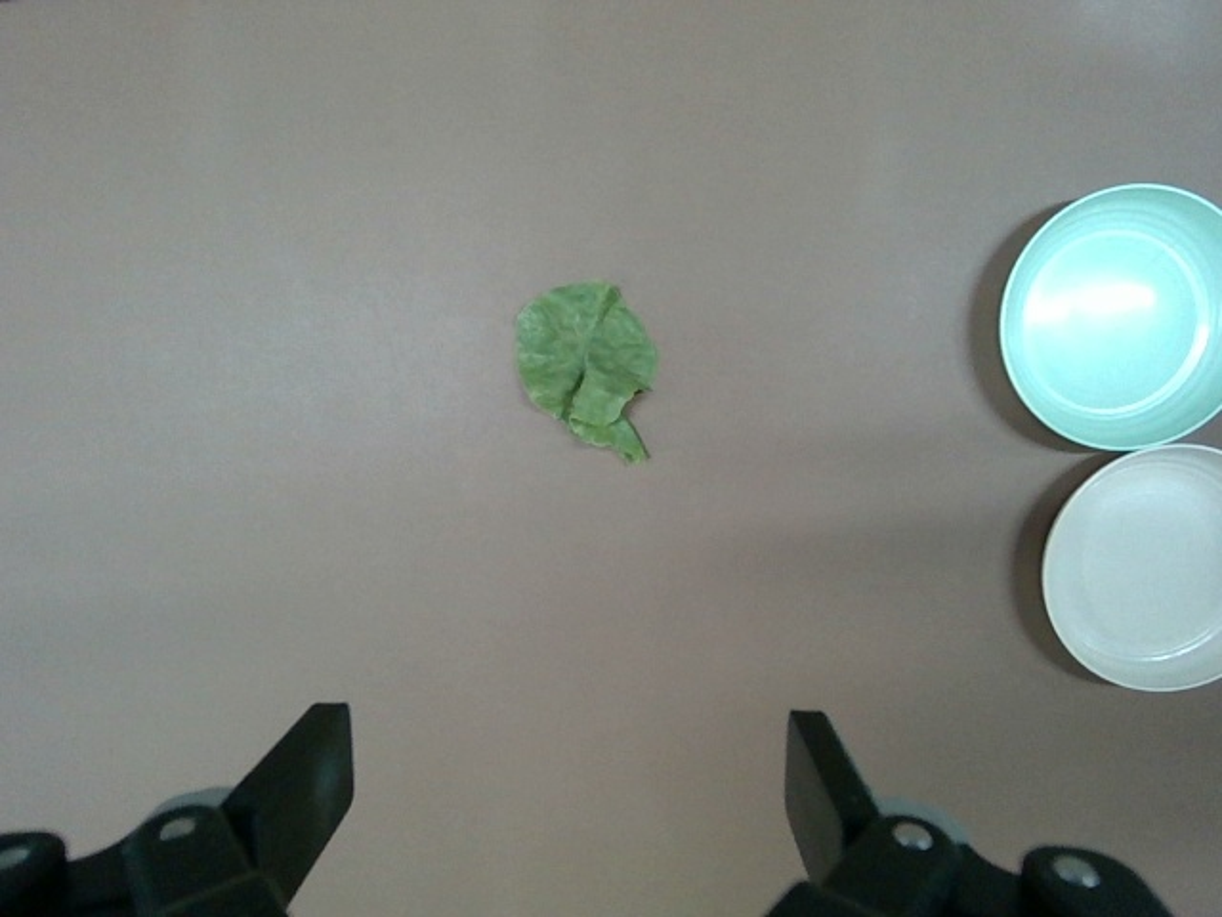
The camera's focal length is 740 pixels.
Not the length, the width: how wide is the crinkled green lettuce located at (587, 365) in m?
Something like 0.108 m.
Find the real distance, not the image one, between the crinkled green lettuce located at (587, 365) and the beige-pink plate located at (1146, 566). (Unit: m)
About 0.474 m, straight-line.
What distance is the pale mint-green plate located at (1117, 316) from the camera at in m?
It's 0.572 m away.
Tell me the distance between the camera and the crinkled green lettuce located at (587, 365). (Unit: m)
The depth is 0.582 m.
